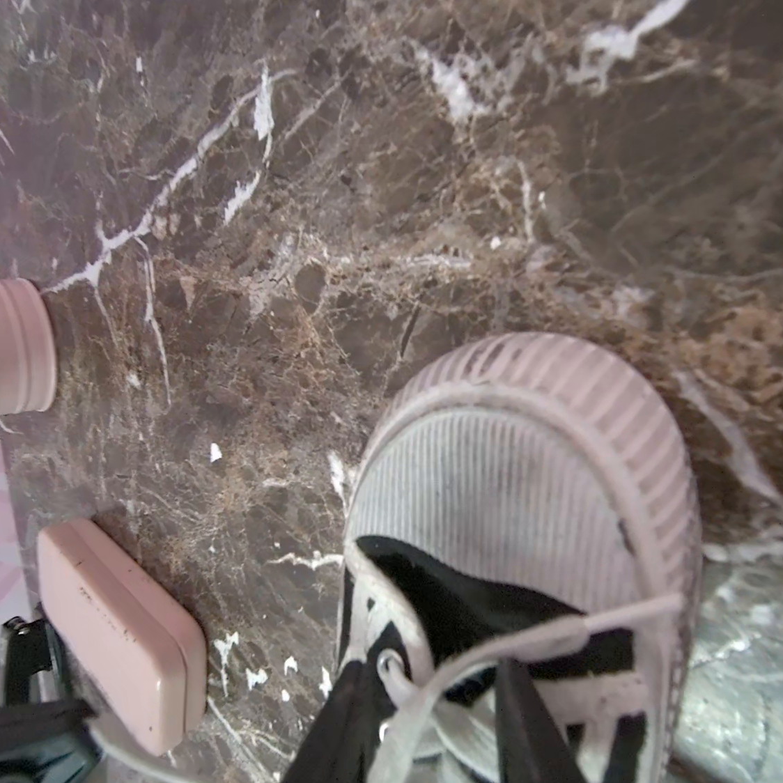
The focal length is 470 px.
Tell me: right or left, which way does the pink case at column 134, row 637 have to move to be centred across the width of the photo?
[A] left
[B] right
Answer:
B
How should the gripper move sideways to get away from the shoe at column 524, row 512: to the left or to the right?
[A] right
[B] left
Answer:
B
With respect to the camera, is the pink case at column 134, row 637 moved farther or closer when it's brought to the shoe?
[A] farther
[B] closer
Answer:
B
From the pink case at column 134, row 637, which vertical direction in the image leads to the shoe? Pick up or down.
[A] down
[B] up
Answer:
B
